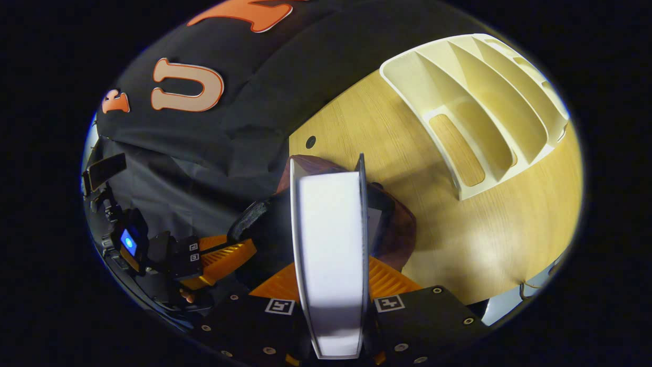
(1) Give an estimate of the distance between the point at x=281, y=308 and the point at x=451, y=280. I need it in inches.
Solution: Approx. 12.7 inches
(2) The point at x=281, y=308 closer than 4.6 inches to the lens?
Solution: Yep
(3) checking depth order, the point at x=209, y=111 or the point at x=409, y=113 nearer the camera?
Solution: The point at x=409, y=113
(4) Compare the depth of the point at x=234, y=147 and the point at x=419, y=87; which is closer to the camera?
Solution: The point at x=419, y=87
